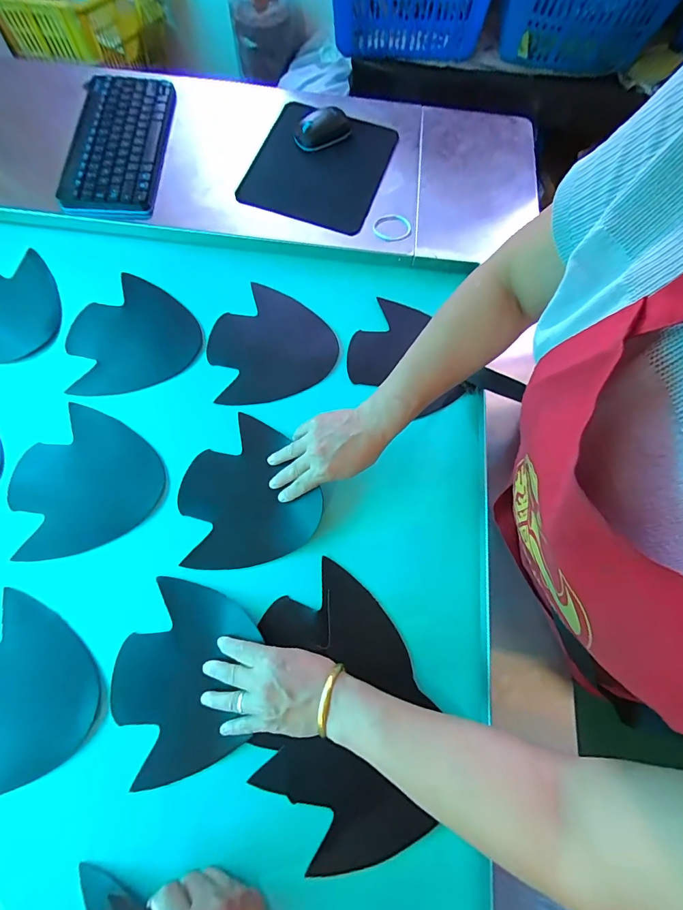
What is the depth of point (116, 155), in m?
0.601
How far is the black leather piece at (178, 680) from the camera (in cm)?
43.0
